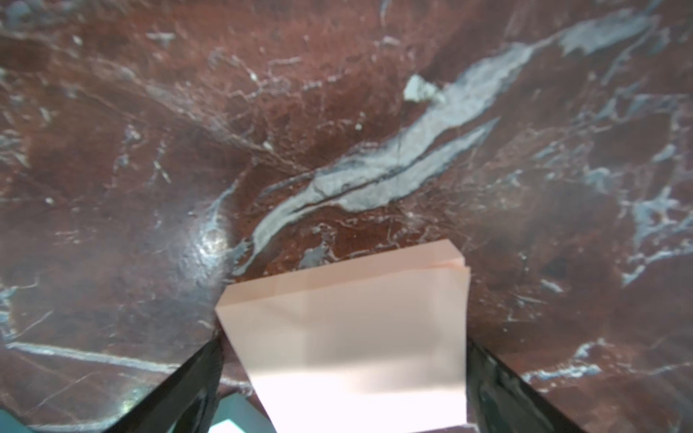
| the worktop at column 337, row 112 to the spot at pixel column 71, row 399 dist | 6.3 inches |
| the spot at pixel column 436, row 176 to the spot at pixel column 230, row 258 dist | 2.7 inches |
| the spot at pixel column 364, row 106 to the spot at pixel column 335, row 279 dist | 1.9 inches |
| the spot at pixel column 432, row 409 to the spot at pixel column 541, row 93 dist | 4.3 inches |
